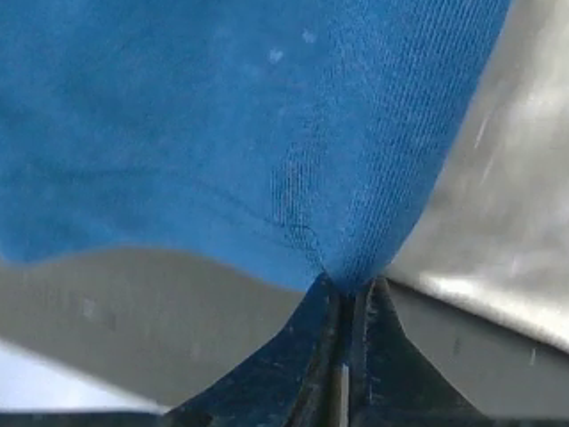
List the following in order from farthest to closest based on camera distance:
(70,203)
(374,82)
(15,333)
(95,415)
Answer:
(15,333), (70,203), (374,82), (95,415)

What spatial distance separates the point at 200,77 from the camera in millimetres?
129

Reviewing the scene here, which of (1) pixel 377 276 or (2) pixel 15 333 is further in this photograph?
(2) pixel 15 333

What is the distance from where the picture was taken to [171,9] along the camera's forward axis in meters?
0.121

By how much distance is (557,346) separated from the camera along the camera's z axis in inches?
6.22

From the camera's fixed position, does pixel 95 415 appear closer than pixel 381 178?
Yes

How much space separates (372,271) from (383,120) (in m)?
0.034

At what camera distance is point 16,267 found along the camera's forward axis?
8.56 inches

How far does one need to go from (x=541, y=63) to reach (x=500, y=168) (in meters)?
0.025

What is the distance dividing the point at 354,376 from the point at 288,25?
58 millimetres

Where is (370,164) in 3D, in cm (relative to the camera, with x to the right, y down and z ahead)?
(1.5, -0.8, 11.8)

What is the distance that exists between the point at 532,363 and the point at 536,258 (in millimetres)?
38

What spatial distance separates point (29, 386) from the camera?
11.50 inches

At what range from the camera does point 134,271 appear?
196 mm

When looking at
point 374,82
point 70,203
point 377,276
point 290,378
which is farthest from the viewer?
point 70,203

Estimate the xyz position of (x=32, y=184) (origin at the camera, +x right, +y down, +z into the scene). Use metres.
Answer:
(-0.055, -0.007, 0.164)

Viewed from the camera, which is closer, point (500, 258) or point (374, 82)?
point (374, 82)

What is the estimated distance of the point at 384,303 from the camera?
12.3 cm

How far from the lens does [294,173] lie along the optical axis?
0.433ft

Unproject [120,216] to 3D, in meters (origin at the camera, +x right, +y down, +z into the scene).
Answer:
(-0.036, 0.001, 0.162)

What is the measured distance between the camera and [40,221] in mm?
171

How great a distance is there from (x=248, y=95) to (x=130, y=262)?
0.083m

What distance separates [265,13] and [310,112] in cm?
1.8
